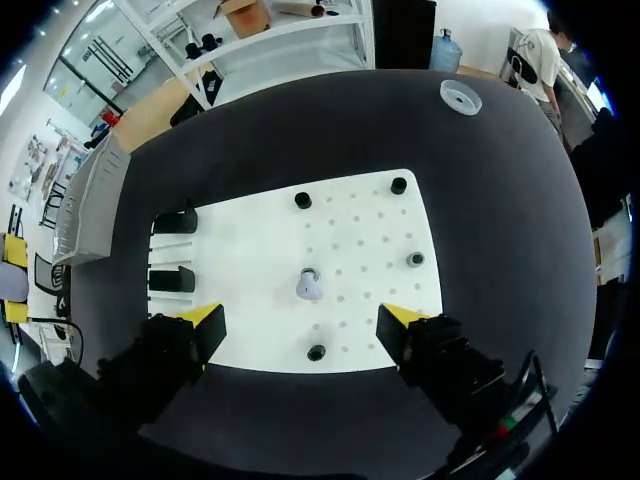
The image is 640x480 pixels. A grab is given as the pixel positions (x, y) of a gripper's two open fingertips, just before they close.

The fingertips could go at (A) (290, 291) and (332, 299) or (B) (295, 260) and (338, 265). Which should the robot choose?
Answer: A

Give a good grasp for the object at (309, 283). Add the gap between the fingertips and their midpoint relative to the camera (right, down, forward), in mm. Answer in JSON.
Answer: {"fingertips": [[277, 295], [347, 281]], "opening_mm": 53, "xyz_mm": [3, 41, 151]}

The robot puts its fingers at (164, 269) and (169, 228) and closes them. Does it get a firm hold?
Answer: No

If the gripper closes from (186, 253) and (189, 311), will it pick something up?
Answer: Yes

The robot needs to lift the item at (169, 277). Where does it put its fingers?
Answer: [[178, 261], [178, 303]]

